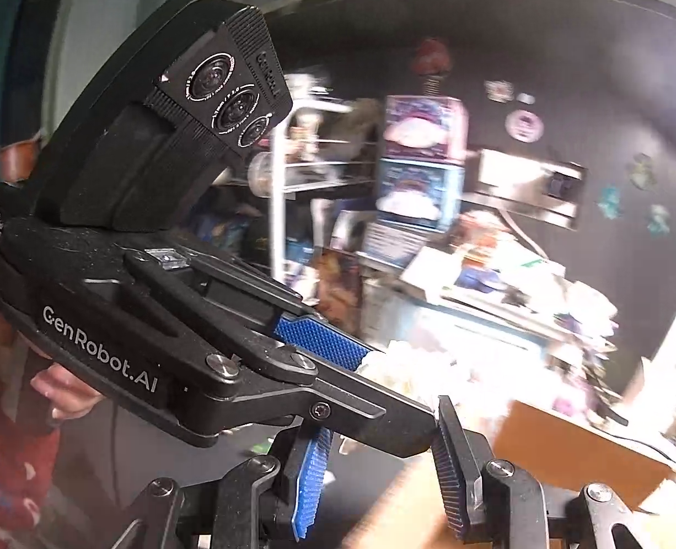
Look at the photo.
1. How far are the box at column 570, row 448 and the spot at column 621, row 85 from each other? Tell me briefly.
Close to 49.8 cm.
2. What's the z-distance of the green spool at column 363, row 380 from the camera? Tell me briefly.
I'd need a view that shows the green spool, and this one doesn't.
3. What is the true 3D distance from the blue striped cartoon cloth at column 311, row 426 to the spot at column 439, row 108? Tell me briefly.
I can't spot any blue striped cartoon cloth.
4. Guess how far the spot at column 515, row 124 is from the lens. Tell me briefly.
I'd say 43.5 cm.
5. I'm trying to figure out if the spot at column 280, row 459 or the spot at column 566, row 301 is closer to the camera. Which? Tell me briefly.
It's the spot at column 280, row 459.
